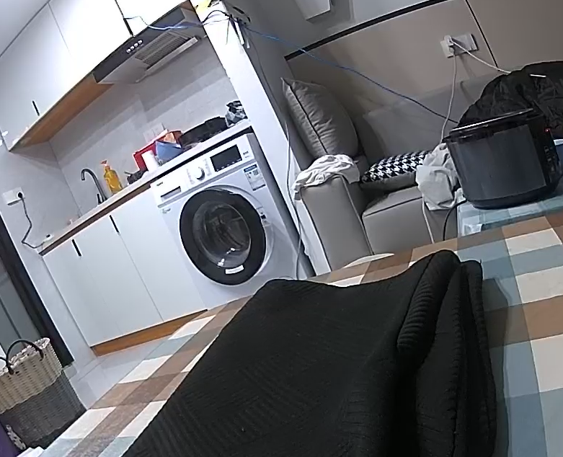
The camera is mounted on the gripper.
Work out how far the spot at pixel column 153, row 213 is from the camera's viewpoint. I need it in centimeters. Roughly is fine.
257 cm

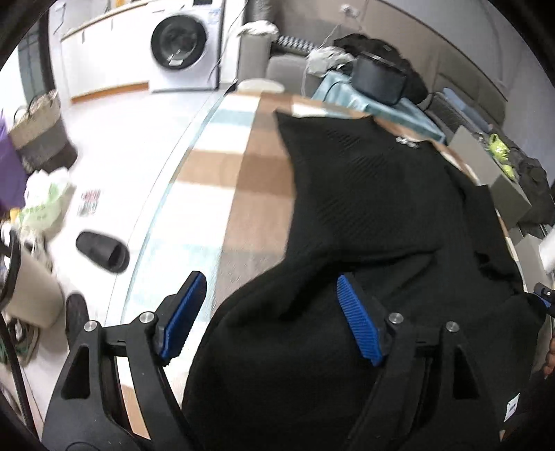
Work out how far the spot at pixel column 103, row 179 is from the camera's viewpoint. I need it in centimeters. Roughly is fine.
93 cm

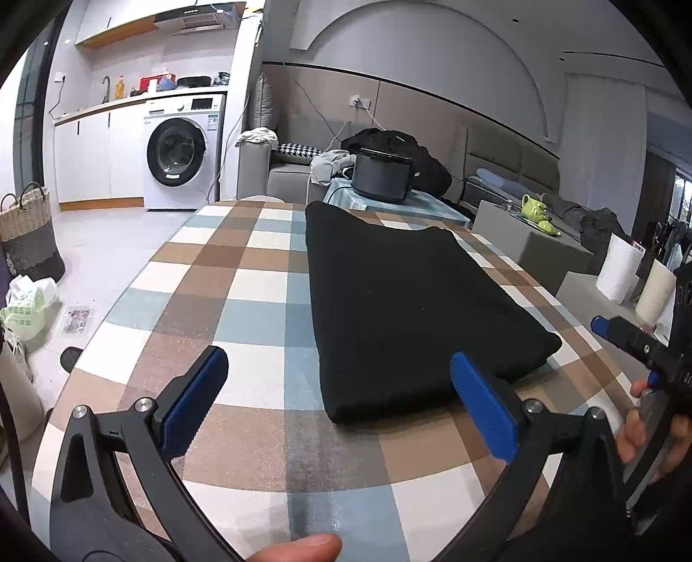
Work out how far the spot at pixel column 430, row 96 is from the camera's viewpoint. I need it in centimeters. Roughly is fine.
222 cm

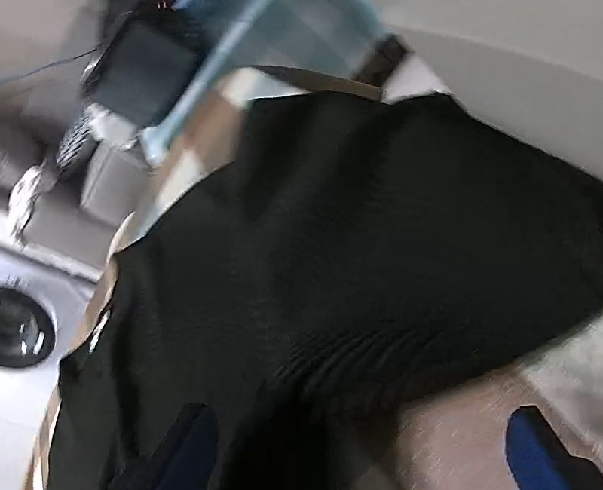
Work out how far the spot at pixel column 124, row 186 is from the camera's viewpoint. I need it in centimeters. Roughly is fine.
162 cm

